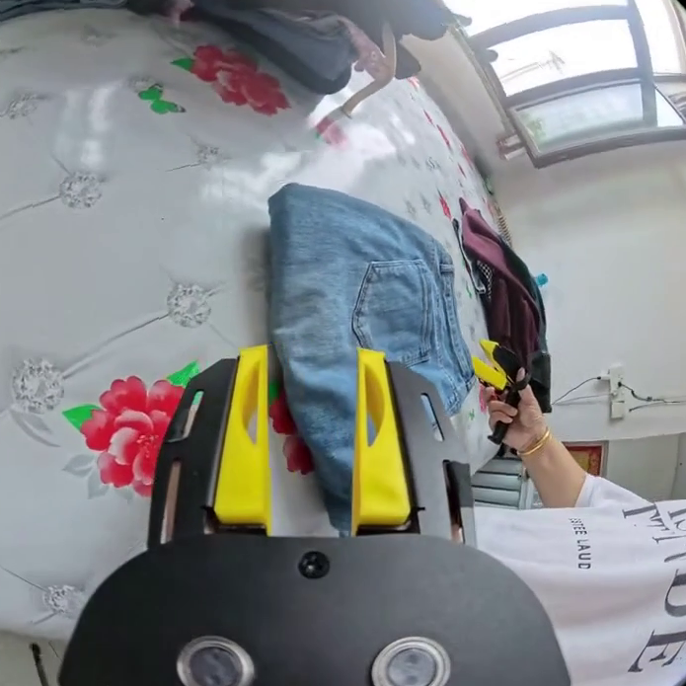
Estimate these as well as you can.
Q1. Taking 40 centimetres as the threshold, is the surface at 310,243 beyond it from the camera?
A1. No

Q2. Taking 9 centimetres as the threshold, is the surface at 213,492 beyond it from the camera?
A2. No

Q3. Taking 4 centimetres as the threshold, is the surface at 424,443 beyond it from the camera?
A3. Yes

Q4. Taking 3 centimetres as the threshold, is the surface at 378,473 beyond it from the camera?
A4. Yes

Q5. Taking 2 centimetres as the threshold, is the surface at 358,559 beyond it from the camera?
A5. Yes

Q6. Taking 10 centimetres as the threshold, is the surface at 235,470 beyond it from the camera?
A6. No

